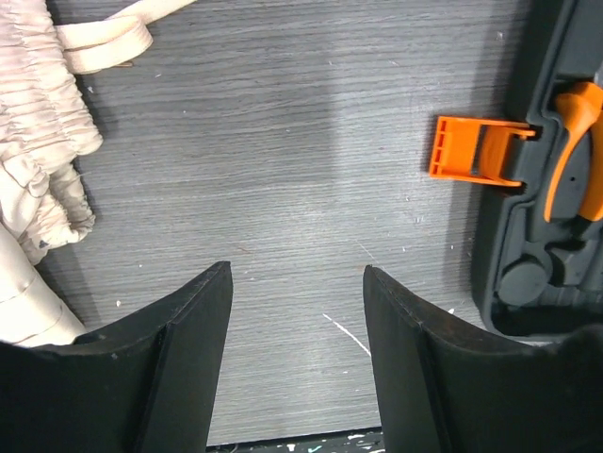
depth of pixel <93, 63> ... 18.2 centimeters
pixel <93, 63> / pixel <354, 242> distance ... 17.8 centimeters
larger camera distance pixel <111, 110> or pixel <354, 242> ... pixel <354, 242>
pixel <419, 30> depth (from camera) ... 19.9 centimeters
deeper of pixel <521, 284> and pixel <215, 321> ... pixel <521, 284>
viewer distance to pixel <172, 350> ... 8.1 centimeters
